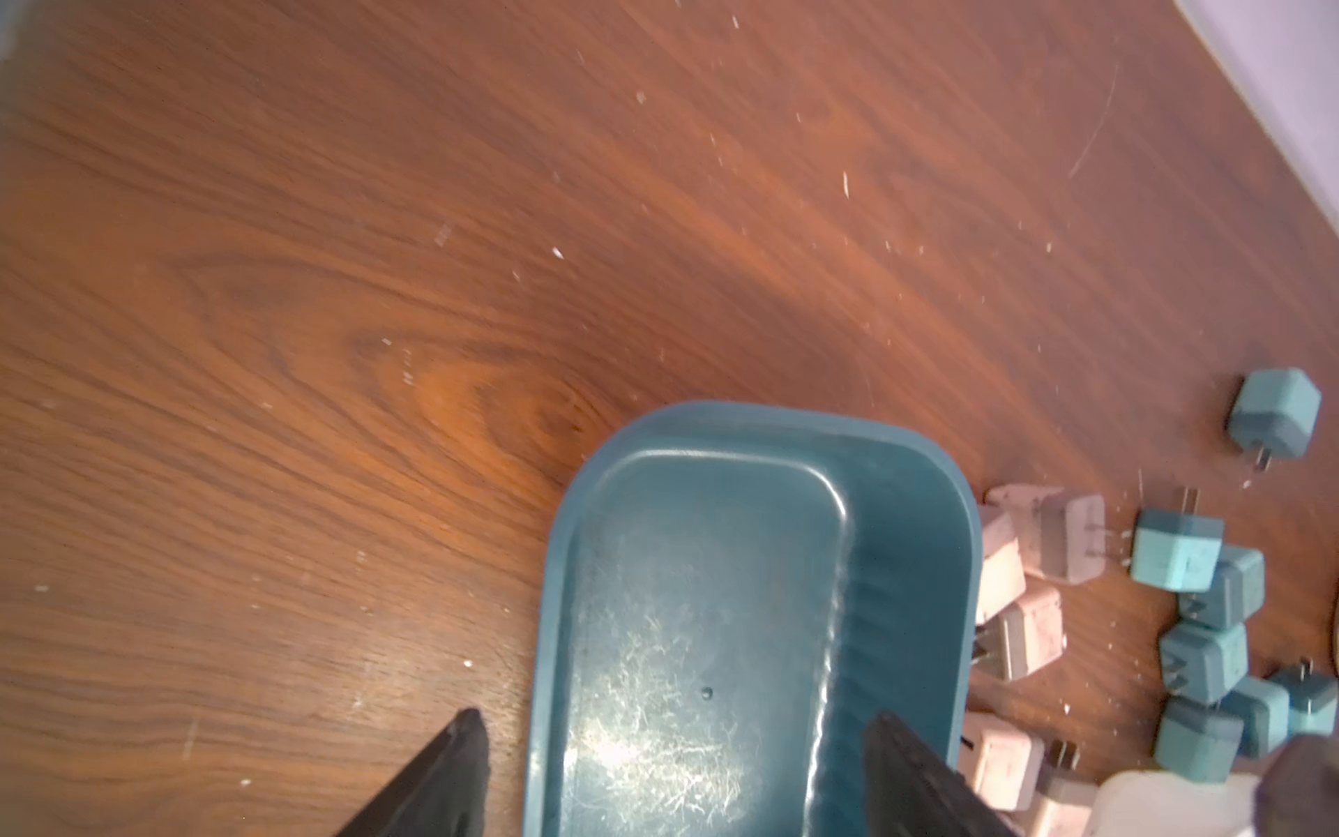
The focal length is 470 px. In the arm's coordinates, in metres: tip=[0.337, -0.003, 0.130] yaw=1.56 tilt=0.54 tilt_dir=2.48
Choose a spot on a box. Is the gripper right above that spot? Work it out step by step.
Box: pixel (724, 616)
Spot straight below the gripper: (580, 546)
Offset right in the picture ≈ 0.066 m
Offset up in the picture ≈ -0.036 m
Picture right, in the arm's axes = (cos(yaw), sin(yaw)) = (cos(1.56), sin(1.56)) = (0.011, 1.000)
Picture up, in the arm's axes = (-sin(yaw), cos(yaw)) = (-1.000, 0.011)
Move = offset right × picture right + offset up × picture up = 0.066 × (0.011, 1.000) + (-0.036) × (-1.000, 0.011) = (0.037, 0.066) m
New position = tip + move = (0.337, -0.003) + (0.037, 0.066) = (0.374, 0.063) m
Length of the move = √(0.037² + 0.066²) = 0.076 m
Lined up (within 0.02 m)? 0.076 ≥ 0.02, so no
